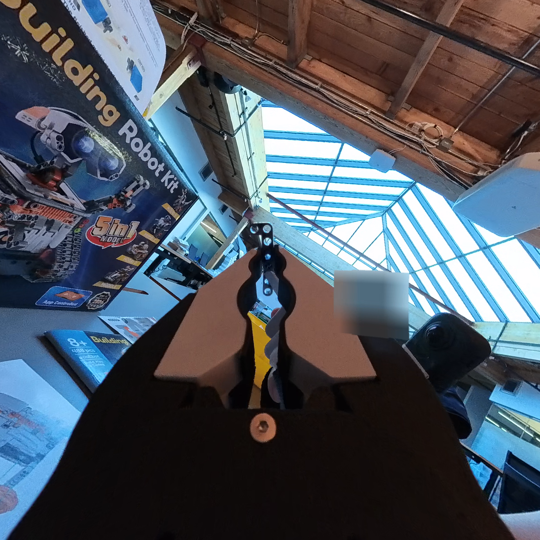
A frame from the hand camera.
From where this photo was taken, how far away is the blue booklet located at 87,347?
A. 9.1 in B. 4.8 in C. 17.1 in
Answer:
A. 9.1 in
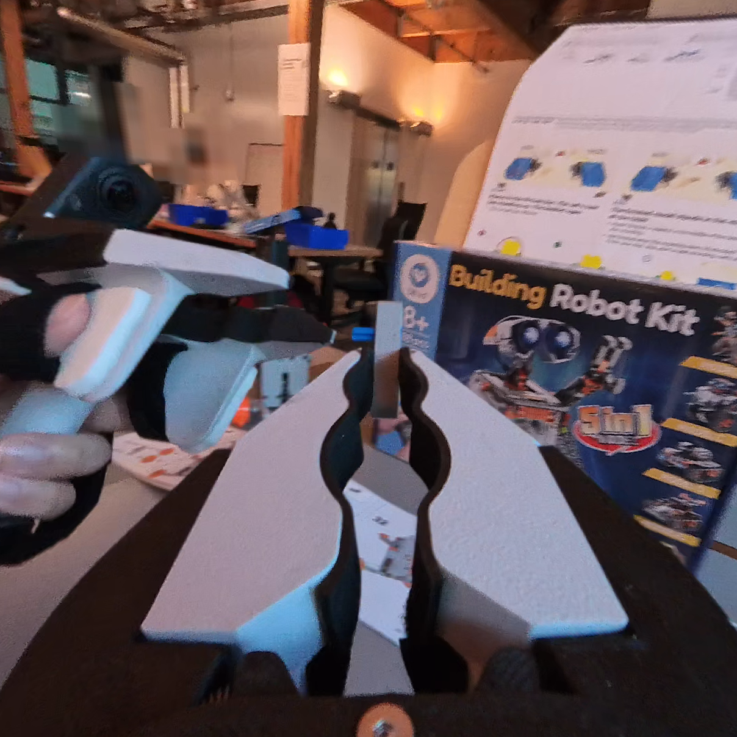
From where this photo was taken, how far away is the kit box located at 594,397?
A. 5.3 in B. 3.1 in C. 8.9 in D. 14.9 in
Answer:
D. 14.9 in
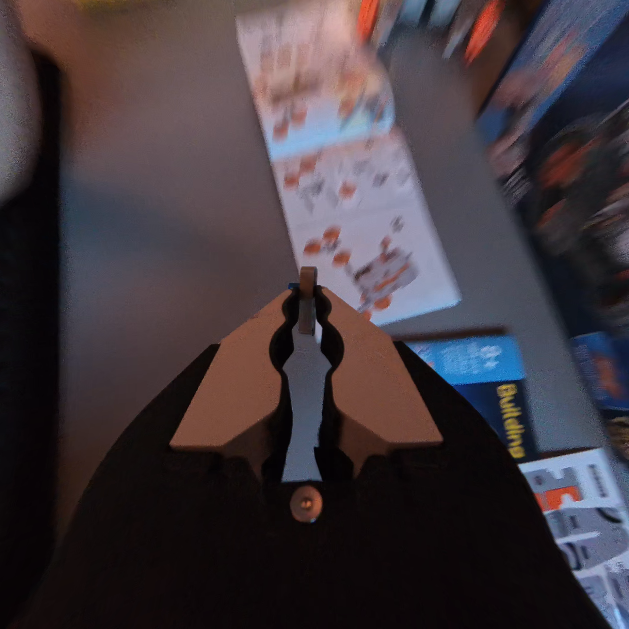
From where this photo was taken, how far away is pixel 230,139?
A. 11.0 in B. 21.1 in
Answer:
A. 11.0 in
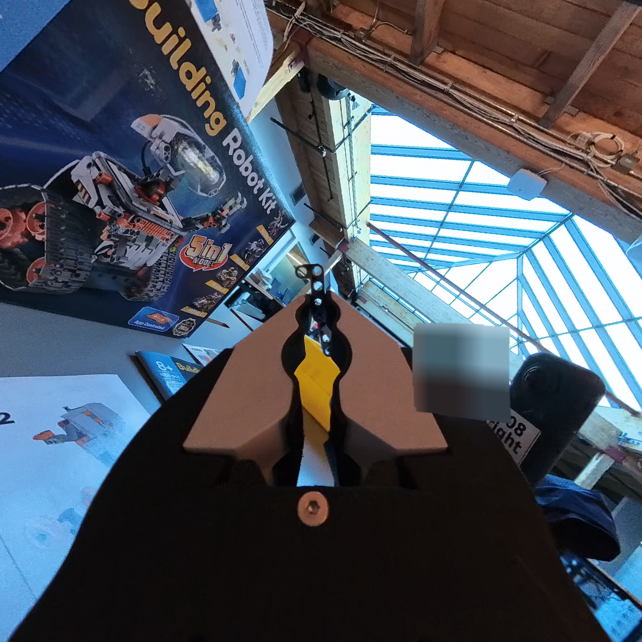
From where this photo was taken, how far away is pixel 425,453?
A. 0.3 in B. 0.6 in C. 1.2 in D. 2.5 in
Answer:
D. 2.5 in
